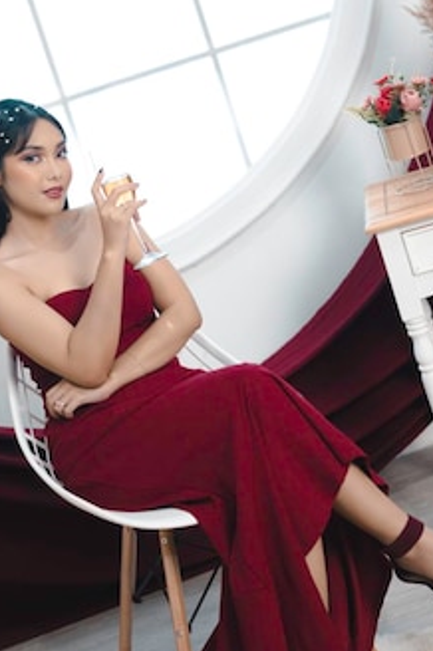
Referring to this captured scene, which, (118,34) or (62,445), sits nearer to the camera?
(62,445)

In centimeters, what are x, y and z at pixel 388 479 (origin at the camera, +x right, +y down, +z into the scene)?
(46, 41, 385)

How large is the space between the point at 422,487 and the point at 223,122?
3.68 ft

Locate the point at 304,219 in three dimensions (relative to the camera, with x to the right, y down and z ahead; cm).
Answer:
(24, -29, 386)

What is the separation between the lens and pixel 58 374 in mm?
2895

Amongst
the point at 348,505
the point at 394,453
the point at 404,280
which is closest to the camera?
the point at 348,505

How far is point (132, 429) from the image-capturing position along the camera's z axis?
278 centimetres

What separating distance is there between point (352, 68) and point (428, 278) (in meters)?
0.81

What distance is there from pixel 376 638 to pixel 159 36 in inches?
69.9

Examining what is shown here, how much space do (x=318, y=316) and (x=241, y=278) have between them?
0.24 metres

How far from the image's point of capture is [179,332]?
2.93 m

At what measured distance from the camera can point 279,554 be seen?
259 cm

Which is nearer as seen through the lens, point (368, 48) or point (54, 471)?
point (54, 471)

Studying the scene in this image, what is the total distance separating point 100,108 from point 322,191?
65 centimetres

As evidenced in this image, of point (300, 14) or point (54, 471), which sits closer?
point (54, 471)

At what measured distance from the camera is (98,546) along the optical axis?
12.1 ft

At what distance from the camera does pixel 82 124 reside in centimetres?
386

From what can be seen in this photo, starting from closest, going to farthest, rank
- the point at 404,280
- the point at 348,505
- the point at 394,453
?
the point at 348,505 < the point at 404,280 < the point at 394,453

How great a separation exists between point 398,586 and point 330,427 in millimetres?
676

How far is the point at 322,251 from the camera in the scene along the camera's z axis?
3.87 m

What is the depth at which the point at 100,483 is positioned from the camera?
9.15 feet

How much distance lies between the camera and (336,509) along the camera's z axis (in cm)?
269

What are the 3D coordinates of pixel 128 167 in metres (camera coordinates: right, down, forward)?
(-0.24, -0.44, 3.91)
